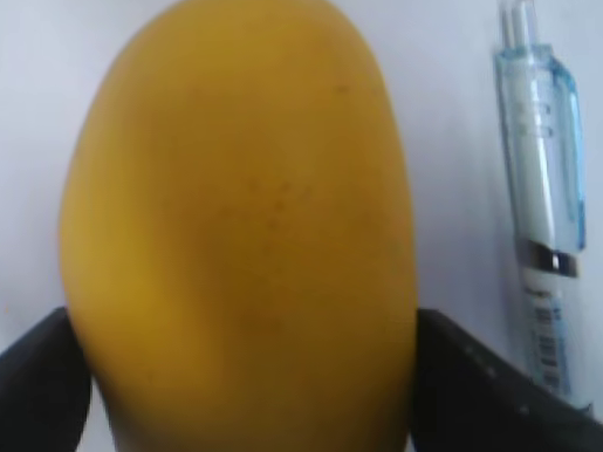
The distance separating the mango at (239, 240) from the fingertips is 49 mm.
